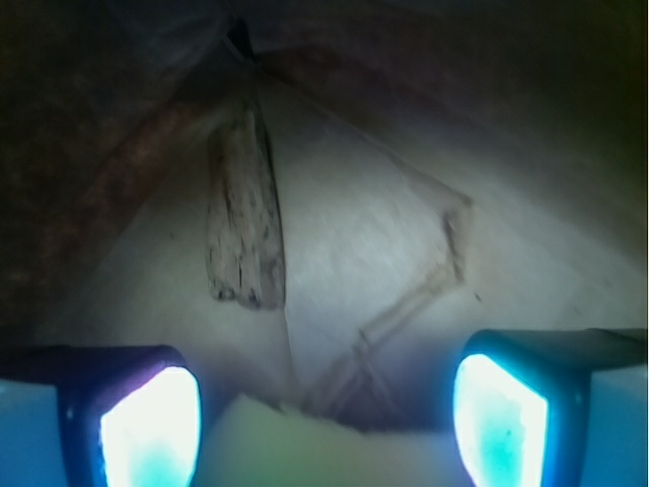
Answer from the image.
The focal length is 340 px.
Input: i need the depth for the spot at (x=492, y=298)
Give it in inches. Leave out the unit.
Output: 3.7
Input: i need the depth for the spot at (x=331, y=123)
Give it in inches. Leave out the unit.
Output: 4.3
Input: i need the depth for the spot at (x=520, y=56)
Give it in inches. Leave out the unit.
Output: 3.1
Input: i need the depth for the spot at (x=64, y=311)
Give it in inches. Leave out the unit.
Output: 4.4
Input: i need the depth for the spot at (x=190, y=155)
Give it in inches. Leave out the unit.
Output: 4.5
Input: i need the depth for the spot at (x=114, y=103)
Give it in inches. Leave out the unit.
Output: 3.6
